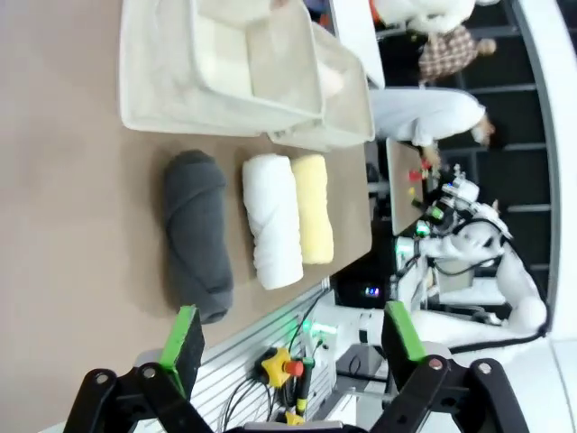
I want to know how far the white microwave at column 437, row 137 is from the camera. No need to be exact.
I'd need a view that shows the white microwave, and this one doesn't.
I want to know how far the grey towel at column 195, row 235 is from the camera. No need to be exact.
About 0.4 m from the camera.
